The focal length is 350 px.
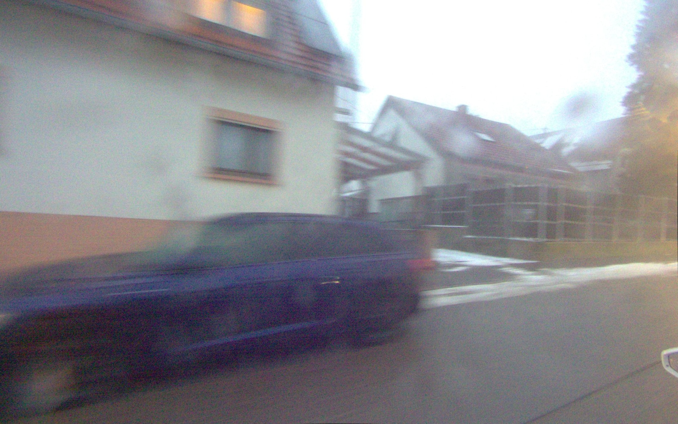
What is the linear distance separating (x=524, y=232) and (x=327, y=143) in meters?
7.71

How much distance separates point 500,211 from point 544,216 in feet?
4.50

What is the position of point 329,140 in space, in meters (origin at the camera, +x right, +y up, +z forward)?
(-0.29, 1.73, 8.49)

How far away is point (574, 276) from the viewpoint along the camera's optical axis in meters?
8.69

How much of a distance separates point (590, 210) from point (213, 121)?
13261mm

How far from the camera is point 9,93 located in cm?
568

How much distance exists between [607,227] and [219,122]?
1483 cm

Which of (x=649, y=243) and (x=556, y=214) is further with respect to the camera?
(x=649, y=243)

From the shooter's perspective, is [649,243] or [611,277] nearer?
[611,277]

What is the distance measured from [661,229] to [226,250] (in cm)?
1965

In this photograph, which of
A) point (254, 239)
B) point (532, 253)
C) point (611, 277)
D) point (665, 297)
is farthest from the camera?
point (532, 253)

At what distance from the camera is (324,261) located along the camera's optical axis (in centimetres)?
362

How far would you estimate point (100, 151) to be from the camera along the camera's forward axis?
247 inches

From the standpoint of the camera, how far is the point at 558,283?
783cm

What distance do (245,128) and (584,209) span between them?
12.3m

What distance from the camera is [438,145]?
16.6 m

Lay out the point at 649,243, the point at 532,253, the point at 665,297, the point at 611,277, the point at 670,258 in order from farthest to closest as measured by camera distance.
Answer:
the point at 649,243 → the point at 670,258 → the point at 532,253 → the point at 611,277 → the point at 665,297

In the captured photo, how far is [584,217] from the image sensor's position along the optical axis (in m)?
12.9

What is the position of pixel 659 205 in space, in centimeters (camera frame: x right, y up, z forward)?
(1407, 41, 1540)

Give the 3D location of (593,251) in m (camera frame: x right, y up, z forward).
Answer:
(9.29, -1.29, 12.84)

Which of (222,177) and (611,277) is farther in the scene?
(611,277)

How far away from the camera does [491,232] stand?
41.4ft

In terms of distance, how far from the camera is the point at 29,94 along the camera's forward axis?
5.80 meters
